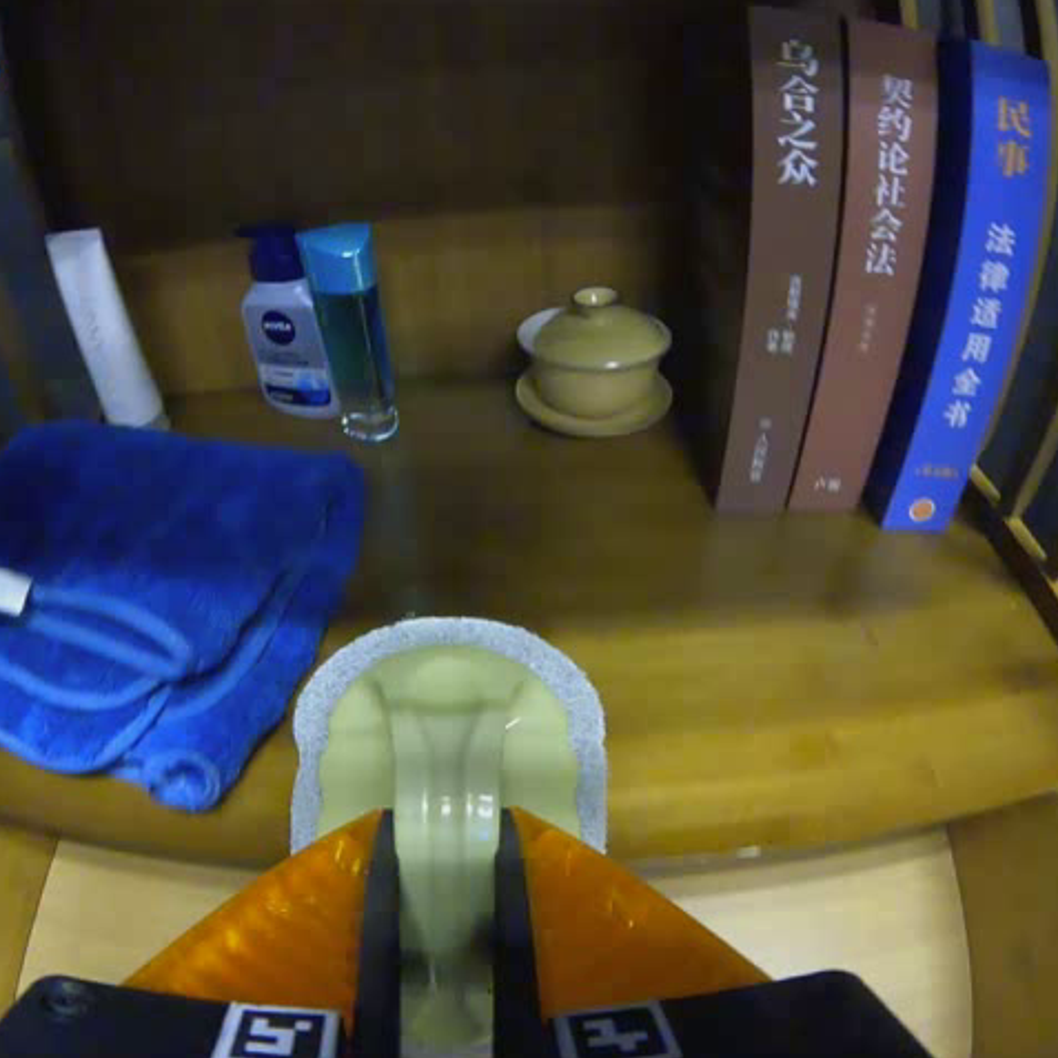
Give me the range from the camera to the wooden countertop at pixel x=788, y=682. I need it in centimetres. 25.3cm
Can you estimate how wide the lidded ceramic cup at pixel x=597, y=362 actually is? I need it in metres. 0.067m
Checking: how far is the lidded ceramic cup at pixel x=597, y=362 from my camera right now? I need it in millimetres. 351mm
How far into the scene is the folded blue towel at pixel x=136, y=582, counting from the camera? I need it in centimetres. 24.2cm
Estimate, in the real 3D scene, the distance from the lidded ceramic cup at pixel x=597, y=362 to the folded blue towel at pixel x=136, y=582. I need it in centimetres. 24.6cm
